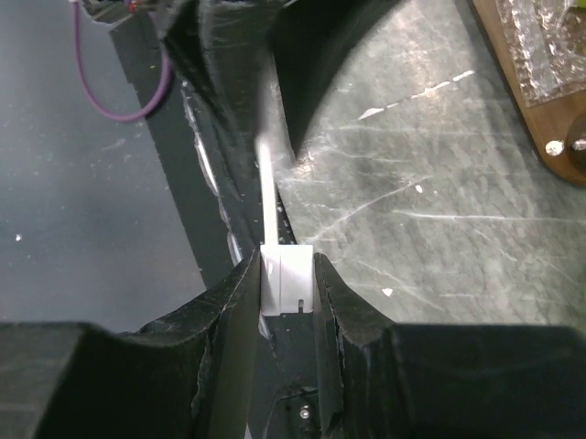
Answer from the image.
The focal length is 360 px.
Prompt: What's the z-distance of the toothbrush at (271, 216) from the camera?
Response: 0.149 meters

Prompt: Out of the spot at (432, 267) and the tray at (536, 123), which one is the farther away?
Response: the spot at (432, 267)

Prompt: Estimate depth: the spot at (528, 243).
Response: 0.325 meters

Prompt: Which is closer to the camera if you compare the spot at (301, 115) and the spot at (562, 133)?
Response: the spot at (301, 115)

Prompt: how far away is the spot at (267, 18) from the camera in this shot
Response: 0.105 meters

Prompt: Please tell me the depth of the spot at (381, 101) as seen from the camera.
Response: 0.348 meters

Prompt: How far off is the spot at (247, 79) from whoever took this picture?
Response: 0.132 meters

